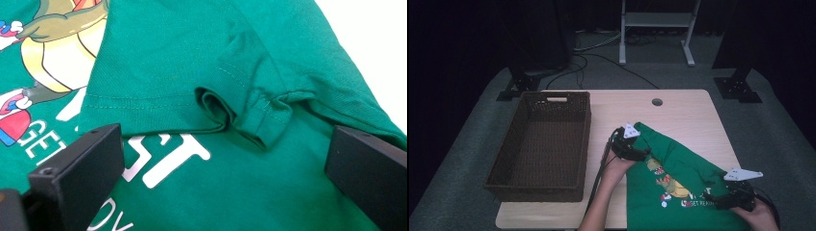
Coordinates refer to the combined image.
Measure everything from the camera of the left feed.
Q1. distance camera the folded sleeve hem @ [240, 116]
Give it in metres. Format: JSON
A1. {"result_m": 0.089}

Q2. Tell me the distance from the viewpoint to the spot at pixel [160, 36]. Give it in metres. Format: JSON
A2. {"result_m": 0.118}

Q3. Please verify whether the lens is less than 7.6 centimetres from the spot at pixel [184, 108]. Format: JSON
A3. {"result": false}

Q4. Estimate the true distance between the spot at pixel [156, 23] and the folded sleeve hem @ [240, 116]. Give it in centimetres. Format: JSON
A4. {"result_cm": 7.9}

